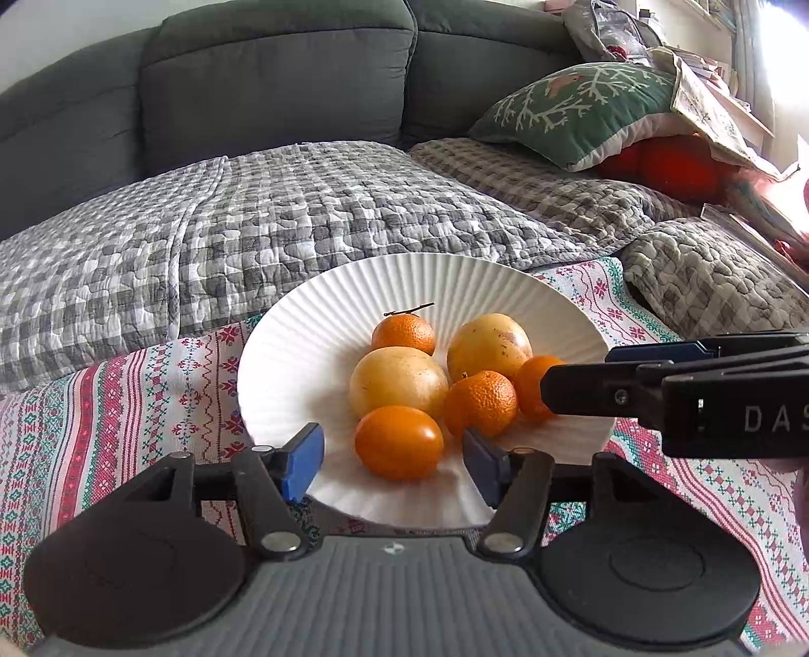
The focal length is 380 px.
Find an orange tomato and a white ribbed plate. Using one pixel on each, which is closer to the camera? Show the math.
Orange tomato: pixel (399, 442), depth ~ 15.2 cm
White ribbed plate: pixel (313, 354), depth ~ 22.8 cm
Compare the depths: 15.2 < 22.8
Closer to the camera: orange tomato
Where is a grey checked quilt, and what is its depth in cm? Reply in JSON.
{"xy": [253, 227], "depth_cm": 30.2}
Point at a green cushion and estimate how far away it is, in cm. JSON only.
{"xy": [581, 105], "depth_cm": 38.2}
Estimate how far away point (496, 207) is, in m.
0.356
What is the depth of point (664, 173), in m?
0.407
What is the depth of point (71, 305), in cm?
23.0
